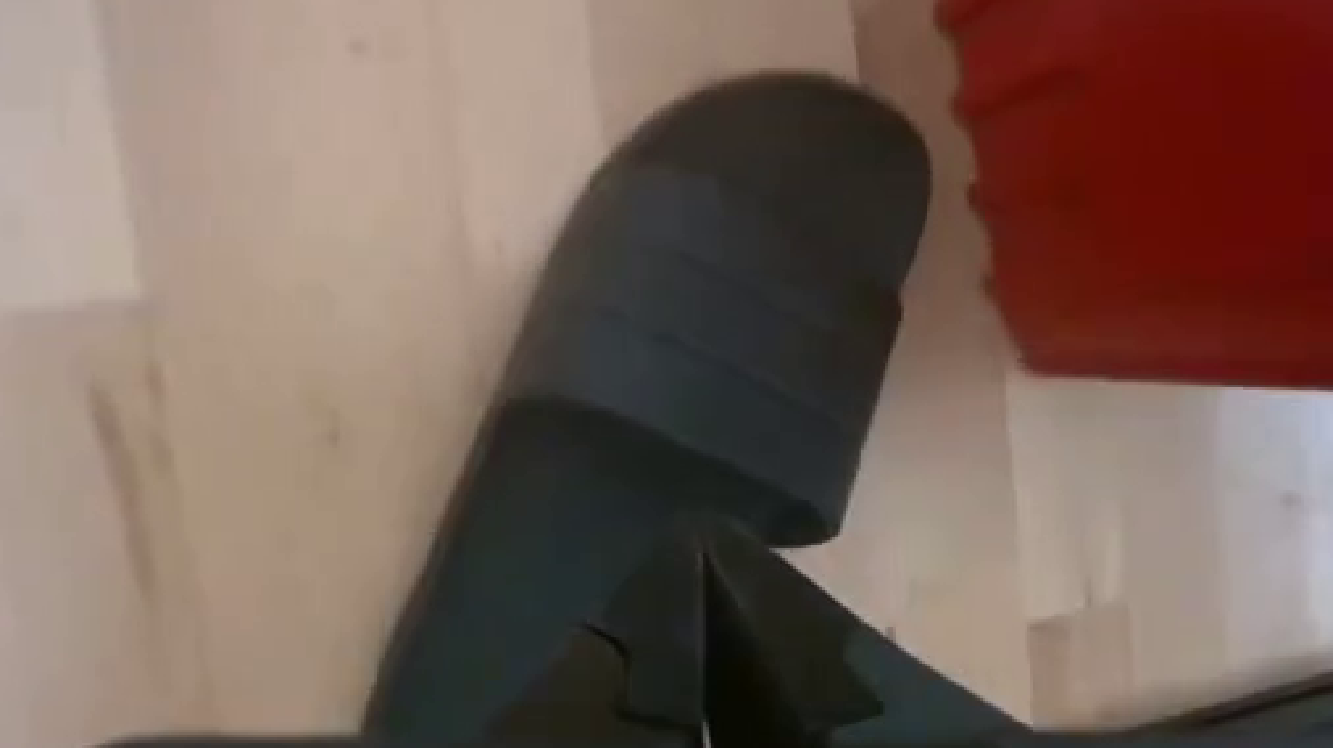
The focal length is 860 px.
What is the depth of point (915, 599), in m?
0.305
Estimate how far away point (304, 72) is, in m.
0.254
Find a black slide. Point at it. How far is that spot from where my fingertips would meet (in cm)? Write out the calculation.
Where the fingertips would meet: at (715, 557), depth ≈ 10.9 cm
Black slide: at (688, 393), depth ≈ 21.7 cm
Ahead = object depth − fingertip depth = 21.7 − 10.9 = 10.8 cm
Right of the fingertips ≈ 0.4 cm
Down from the fingertips ≈ -2.3 cm
Total distance = √(ahead² + right² + down²) = √(10.8² + 0.4² + (-2.3)²) = 11.0 cm
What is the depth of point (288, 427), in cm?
25.7
